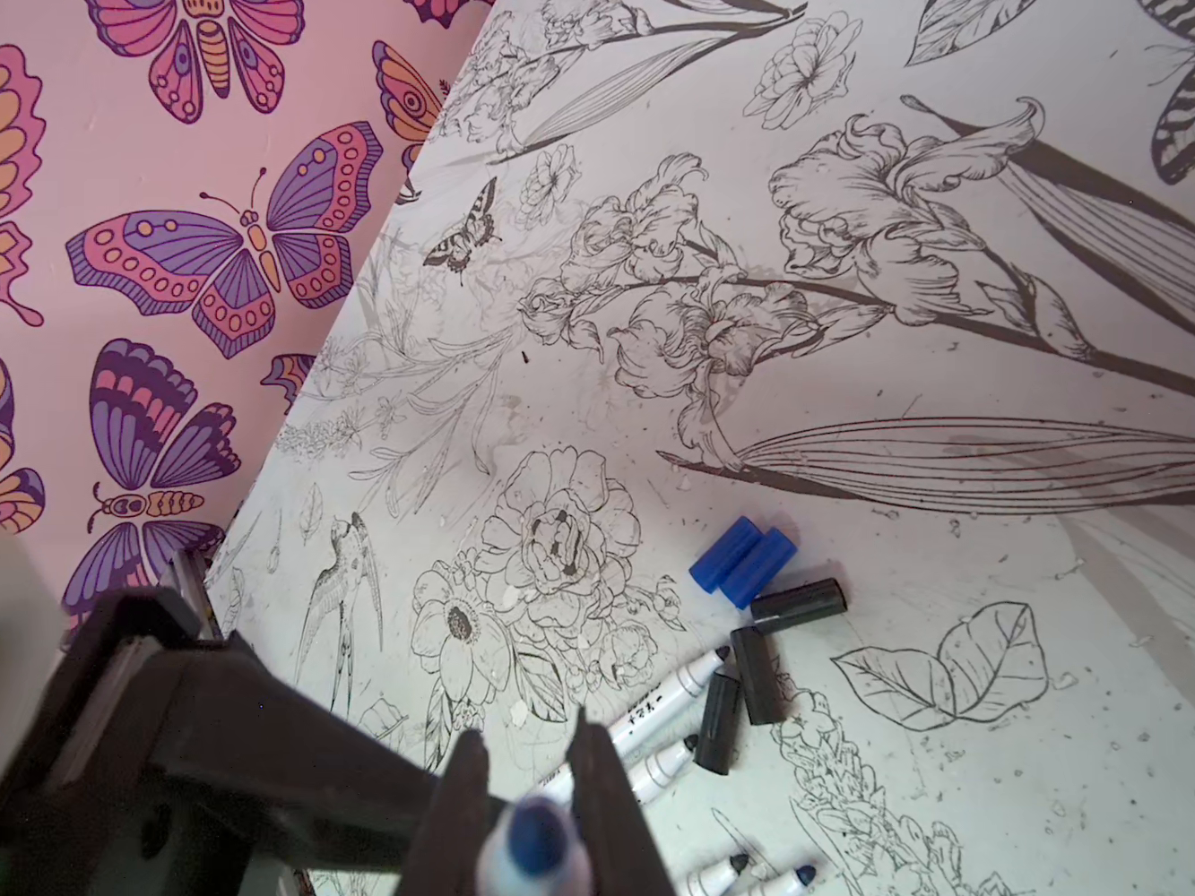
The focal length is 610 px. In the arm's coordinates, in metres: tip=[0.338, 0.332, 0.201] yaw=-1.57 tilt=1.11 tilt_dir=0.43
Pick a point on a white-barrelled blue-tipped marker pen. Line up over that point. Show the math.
White-barrelled blue-tipped marker pen: at (535, 866)
Going straight down, the gripper lands at: (844, 758)
Offset right in the picture ≈ 0.019 m, after correcting for the viewing angle (in raw pixels, the point is left of the landing spot)
Offset up in the picture ≈ -0.009 m
Picture right, in the arm's axes = (cos(yaw), sin(yaw)) = (cos(-1.57), sin(-1.57)) = (0.001, -1.000)
Picture up, in the arm's axes = (-sin(yaw), cos(yaw)) = (1.000, 0.001)
Move = offset right * picture right + offset up * picture up = 0.019 * (0.001, -1.000) + (-0.009) * (1.000, 0.001) = (-0.009, -0.019) m
Target = tip + move = (0.338, 0.332) + (-0.009, -0.019) = (0.329, 0.313) m
Distance to move = sqrt((-0.009)^2 + (-0.019)^2) = 0.021 m
Already lined up (within 0.02 m)? 0.021 >= 0.02, so no
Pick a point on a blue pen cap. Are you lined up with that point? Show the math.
Blue pen cap: at (708, 572)
Going straight down, the gripper lands at: (844, 758)
Offset right in the picture ≈ -0.037 m
Offset up in the picture ≈ 0.068 m
Picture right, in the arm's axes = (cos(yaw), sin(yaw)) = (cos(-1.57), sin(-1.57)) = (0.001, -1.000)
Picture up, in the arm's axes = (-sin(yaw), cos(yaw)) = (1.000, 0.001)
Move = offset right * picture right + offset up * picture up = -0.037 * (0.001, -1.000) + 0.068 * (1.000, 0.001) = (0.068, 0.037) m
Target = tip + move = (0.338, 0.332) + (0.068, 0.037) = (0.406, 0.369) m
Distance to move = sqrt(0.068^2 + 0.037^2) = 0.077 m
Lined up (within 0.02 m)? 0.077 >= 0.02, so no
